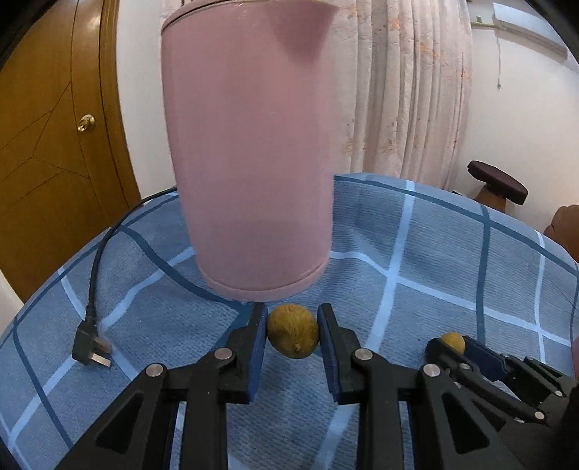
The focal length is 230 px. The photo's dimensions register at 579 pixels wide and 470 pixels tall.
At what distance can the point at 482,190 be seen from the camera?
4.634 ft

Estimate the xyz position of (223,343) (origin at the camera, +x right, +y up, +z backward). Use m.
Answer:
(-0.049, -0.079, -0.151)

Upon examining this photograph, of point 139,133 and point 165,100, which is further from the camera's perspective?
point 139,133

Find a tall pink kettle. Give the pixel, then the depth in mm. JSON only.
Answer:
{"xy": [251, 143], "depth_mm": 120}

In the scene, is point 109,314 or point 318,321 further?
point 109,314

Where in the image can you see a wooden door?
(45,143)

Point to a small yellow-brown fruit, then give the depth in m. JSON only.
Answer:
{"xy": [293, 331], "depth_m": 0.099}

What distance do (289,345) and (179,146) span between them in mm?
133

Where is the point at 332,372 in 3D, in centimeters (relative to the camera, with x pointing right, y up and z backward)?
(1.6, -4.9, -7.2)

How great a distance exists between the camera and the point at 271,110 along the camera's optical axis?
0.111 metres

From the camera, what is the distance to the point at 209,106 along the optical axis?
4.15 inches

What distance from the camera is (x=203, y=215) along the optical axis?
0.498 feet

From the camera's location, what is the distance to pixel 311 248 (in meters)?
0.180

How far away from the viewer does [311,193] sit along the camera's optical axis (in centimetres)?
15.6

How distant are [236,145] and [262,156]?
0.016 meters

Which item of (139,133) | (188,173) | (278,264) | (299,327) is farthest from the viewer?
(139,133)

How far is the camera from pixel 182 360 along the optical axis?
13.4 cm

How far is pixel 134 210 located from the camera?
284 millimetres

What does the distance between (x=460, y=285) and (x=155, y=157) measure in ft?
2.989

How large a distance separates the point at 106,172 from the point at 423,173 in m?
1.960
